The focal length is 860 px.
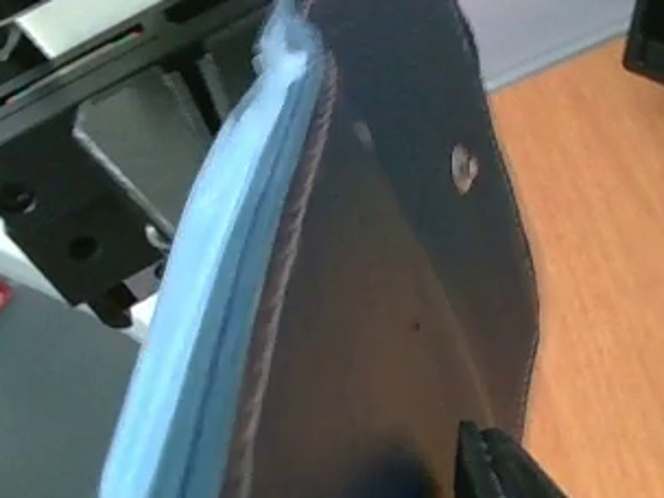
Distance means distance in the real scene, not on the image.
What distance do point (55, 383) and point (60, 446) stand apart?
0.214 feet

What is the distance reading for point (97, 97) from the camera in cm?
15.3

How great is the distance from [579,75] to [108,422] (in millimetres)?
459

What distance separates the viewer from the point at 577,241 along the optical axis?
1.895 ft

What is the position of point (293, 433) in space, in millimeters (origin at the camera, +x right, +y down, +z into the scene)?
(-3, 15, 72)

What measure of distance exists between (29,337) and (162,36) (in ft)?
2.287

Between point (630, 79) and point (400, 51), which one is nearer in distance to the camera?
point (400, 51)

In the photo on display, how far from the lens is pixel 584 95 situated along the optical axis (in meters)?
0.647

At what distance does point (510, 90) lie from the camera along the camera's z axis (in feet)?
2.260

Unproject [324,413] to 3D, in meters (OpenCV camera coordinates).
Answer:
(-0.001, 0.014, 0.078)

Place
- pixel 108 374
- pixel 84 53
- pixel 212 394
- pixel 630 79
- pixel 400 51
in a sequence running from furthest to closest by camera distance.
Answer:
pixel 108 374 > pixel 630 79 > pixel 84 53 > pixel 400 51 > pixel 212 394

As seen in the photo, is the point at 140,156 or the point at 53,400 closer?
the point at 140,156

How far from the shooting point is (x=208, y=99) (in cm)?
15.7

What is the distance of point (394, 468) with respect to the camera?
3.53 inches

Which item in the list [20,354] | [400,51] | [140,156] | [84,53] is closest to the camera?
[400,51]

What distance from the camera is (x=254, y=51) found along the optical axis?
0.502ft

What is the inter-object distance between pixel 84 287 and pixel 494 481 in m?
0.130

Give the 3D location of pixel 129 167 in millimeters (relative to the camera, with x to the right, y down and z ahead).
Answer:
(-34, -14, 145)

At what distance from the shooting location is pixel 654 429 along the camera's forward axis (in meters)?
0.484

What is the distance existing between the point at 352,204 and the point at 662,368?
0.457 metres

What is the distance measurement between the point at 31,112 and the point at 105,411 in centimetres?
57.4

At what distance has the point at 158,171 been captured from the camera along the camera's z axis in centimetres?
14.4

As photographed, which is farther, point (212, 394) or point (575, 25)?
point (575, 25)
